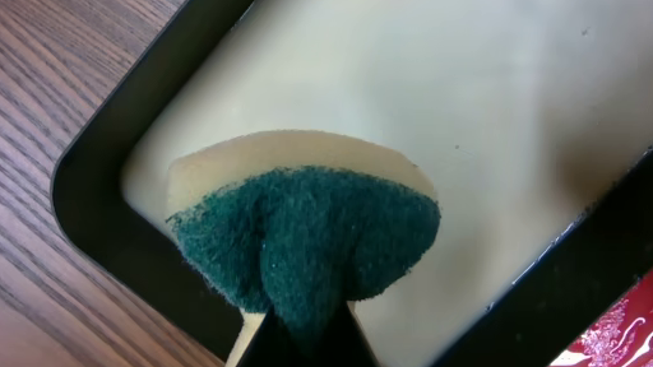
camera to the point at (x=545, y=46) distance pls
17.6 cm.
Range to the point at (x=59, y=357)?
19.7 cm.
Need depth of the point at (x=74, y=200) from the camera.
15.0 cm.
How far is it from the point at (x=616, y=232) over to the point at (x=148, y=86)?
19.5 cm.
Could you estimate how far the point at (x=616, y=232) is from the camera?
17.4 cm.
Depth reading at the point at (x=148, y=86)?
14.9 cm.
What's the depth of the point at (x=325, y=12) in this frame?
17.0 cm.
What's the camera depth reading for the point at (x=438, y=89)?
17.8 cm.
